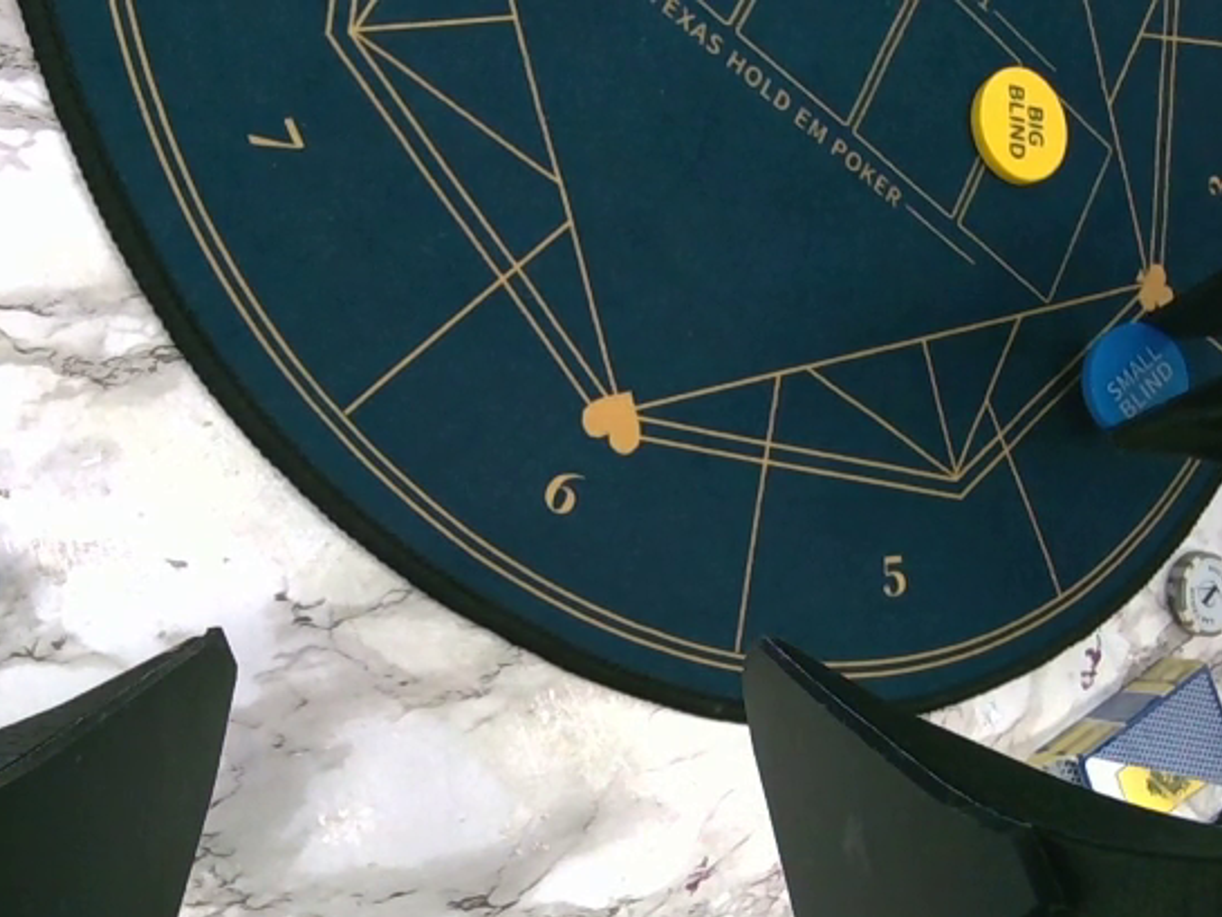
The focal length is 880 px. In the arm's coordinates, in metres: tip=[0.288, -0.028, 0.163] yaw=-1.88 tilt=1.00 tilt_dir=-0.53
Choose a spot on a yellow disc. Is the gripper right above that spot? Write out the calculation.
Yellow disc: at (1019, 117)
Spot straight below the gripper: (358, 644)
Error right in the picture ≈ 0.281 m
Error up in the picture ≈ 0.228 m
Picture right, in the arm's axes = (cos(yaw), sin(yaw)) = (cos(-1.88), sin(-1.88)) = (-0.304, -0.953)
Picture up, in the arm's axes = (-sin(yaw), cos(yaw)) = (0.953, -0.304)
Move = error right × picture right + error up × picture up = 0.281 × (-0.304, -0.953) + 0.228 × (0.953, -0.304) = (0.132, -0.337) m
Goal = tip + move = (0.288, -0.028) + (0.132, -0.337) = (0.420, -0.365) m
Distance to move = √(0.132² + (-0.337)²) = 0.362 m
Lined up (within 0.02 m)? 0.362 ≥ 0.02, so no
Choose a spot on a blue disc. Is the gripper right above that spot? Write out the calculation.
Blue disc: at (1133, 371)
Spot straight below the gripper: (358, 644)
Error right in the picture ≈ 0.319 m
Error up in the picture ≈ 0.113 m
Picture right, in the arm's axes = (cos(yaw), sin(yaw)) = (cos(-1.88), sin(-1.88)) = (-0.304, -0.953)
Picture up, in the arm's axes = (-sin(yaw), cos(yaw)) = (0.953, -0.304)
Move = error right × picture right + error up × picture up = 0.319 × (-0.304, -0.953) + 0.113 × (0.953, -0.304) = (0.011, -0.338) m
Goal = tip + move = (0.288, -0.028) + (0.011, -0.338) = (0.299, -0.366) m
Distance to move = √(0.011² + (-0.338)²) = 0.338 m
Lined up (within 0.02 m)? 0.338 ≥ 0.02, so no
